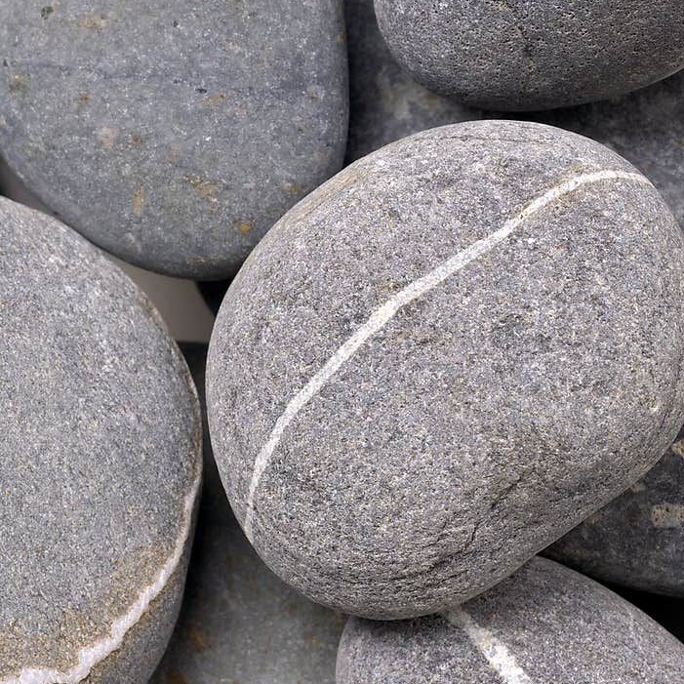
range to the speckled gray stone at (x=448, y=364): 20.8 centimeters
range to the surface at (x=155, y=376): 23.6 centimeters
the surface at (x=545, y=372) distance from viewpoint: 20.7 centimeters
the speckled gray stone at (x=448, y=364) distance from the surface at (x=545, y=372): 1.1 centimeters
